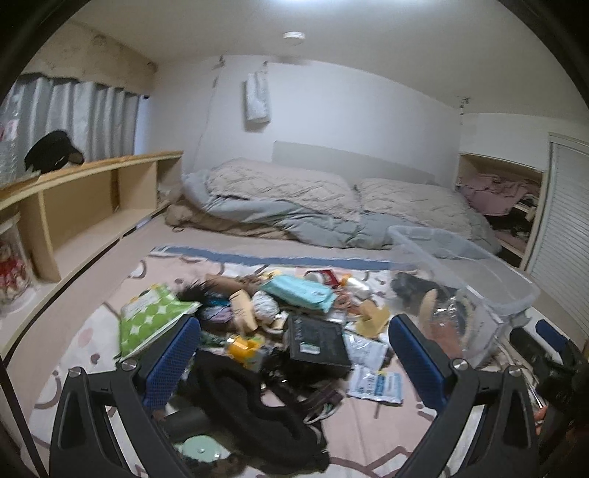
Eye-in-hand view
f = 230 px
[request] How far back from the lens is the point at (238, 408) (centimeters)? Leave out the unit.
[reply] 22.2
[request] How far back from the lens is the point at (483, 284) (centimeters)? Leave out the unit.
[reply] 43.4
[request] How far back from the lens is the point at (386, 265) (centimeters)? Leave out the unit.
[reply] 75.8
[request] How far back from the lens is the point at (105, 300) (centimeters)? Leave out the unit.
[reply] 37.1
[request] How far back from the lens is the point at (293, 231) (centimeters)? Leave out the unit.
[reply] 91.3
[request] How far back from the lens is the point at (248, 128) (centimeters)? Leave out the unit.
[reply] 116.3
